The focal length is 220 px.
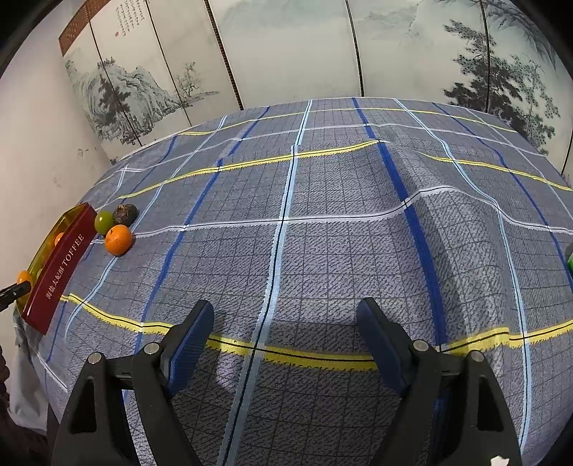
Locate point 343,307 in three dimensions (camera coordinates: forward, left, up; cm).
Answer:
(12.2, -3.5, -3.7)

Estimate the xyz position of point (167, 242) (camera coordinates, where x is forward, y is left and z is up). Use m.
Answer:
(0.199, 0.117, 0.001)

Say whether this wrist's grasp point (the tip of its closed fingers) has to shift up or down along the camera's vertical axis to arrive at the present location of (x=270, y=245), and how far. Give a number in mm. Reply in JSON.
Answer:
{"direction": "up", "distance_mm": 34}

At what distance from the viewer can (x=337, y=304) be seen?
0.407 feet

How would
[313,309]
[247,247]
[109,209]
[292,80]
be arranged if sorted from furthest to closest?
[292,80] > [109,209] > [247,247] > [313,309]

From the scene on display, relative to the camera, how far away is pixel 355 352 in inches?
4.04

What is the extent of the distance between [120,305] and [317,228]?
19.0cm

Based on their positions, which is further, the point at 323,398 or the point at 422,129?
the point at 422,129

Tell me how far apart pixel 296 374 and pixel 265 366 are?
0.059 feet

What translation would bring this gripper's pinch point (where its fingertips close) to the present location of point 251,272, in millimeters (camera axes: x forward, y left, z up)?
(24, 24, 16)

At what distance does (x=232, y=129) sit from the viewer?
40.6cm

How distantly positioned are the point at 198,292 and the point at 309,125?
1.002 ft

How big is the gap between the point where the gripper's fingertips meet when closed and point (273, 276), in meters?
0.025

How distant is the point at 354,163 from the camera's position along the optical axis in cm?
21.7

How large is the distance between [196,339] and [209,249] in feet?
0.336

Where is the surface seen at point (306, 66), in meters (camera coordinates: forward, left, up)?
(0.608, -0.080, 0.641)

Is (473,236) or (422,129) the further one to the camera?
(422,129)

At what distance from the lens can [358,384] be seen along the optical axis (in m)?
0.091

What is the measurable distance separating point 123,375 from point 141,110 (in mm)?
1560

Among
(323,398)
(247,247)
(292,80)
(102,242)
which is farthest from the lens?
(292,80)

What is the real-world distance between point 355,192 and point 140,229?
248mm

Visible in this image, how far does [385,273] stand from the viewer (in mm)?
130

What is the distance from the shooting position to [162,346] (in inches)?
2.80

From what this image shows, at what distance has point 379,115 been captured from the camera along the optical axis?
31.5cm

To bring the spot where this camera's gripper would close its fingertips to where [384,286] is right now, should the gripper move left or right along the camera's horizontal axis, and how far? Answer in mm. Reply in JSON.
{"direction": "right", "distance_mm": 60}

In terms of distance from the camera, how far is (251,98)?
2.448ft

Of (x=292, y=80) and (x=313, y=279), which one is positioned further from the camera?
(x=292, y=80)
